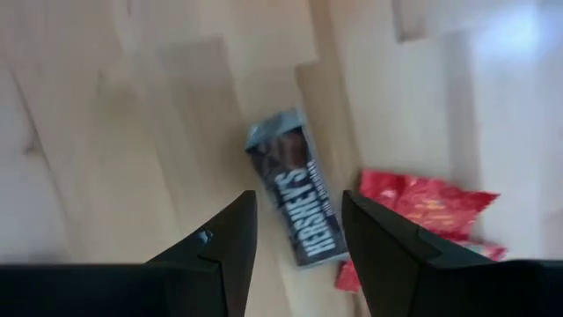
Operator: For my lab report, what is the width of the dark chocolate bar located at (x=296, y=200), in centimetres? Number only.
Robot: 2.6
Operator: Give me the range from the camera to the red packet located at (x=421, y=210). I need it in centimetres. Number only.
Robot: 16.1
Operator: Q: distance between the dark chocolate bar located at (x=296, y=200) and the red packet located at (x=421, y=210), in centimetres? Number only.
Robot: 7.7
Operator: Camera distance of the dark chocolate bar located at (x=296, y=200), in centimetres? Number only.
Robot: 13.6
